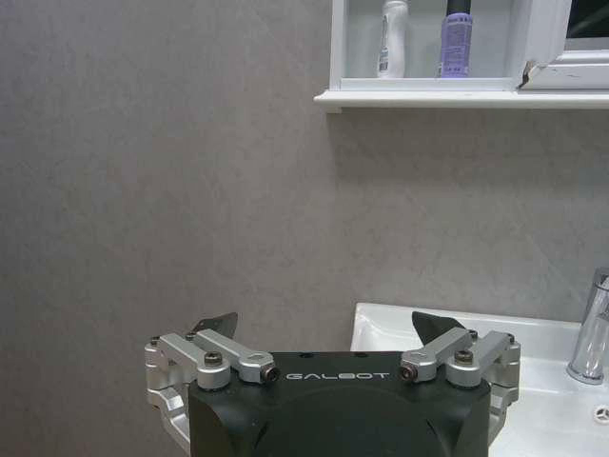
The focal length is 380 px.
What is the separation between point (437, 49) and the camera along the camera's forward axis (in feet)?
2.103

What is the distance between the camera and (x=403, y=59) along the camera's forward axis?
0.594m

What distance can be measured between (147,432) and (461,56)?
108.1 centimetres

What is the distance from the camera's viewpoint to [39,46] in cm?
78.7

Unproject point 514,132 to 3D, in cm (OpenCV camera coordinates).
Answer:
(36.0, -17.4, 64.6)

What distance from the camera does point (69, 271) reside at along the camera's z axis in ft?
2.920

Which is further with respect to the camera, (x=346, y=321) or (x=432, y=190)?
(x=346, y=321)

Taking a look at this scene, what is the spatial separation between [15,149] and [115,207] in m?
0.276

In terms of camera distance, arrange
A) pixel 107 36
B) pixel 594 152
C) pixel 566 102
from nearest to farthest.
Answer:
1. pixel 566 102
2. pixel 594 152
3. pixel 107 36

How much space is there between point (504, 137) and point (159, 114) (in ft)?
2.182

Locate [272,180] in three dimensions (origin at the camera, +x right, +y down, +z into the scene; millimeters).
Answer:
(-68, -105, 749)

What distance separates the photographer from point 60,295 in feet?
2.987

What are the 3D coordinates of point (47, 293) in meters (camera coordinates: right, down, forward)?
(-0.644, 0.150, 0.917)

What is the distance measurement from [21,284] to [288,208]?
0.723m

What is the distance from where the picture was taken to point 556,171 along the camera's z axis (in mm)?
645

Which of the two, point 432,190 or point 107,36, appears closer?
point 432,190

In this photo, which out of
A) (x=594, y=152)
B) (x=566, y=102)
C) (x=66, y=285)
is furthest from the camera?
(x=66, y=285)

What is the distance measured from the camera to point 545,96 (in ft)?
1.721

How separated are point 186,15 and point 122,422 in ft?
3.196

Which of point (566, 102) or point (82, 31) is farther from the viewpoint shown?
point (82, 31)

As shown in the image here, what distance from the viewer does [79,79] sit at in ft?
2.578

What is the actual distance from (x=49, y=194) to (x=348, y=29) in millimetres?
750

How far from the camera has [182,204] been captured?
0.797m
